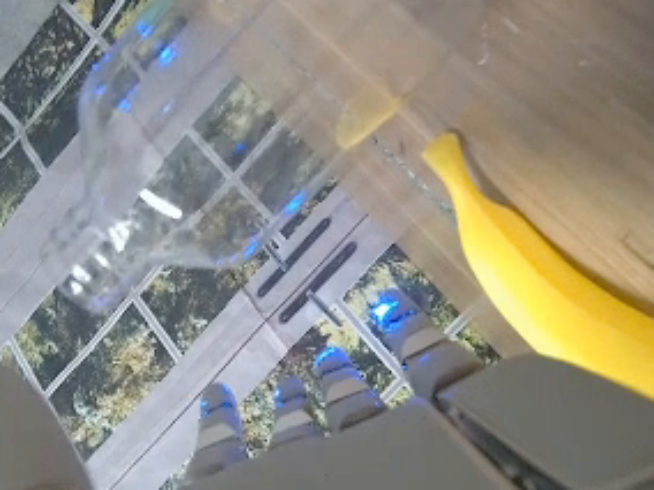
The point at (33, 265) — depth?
0.750 m
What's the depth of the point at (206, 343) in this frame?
0.640 m
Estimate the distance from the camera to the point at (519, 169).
0.217 m
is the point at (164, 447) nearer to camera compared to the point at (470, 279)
Nope
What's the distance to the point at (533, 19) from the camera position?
0.149 m
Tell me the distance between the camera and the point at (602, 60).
0.139 m
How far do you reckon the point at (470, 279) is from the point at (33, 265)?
0.653 m
